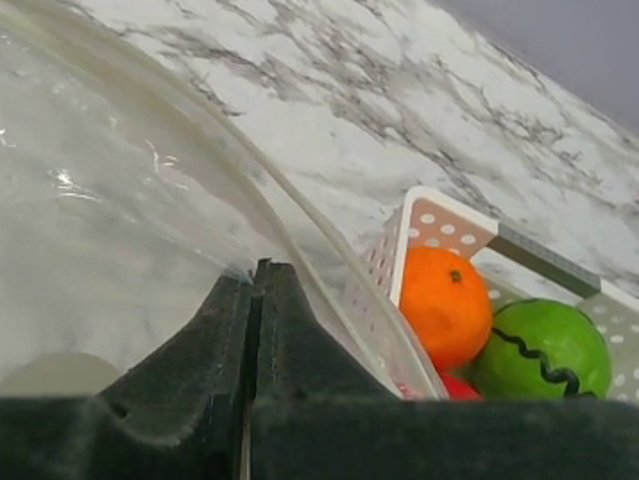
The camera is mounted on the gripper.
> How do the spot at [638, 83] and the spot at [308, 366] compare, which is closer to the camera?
the spot at [308, 366]
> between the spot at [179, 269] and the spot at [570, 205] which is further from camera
the spot at [570, 205]
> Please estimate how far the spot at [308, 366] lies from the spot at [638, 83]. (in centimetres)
72.3 cm
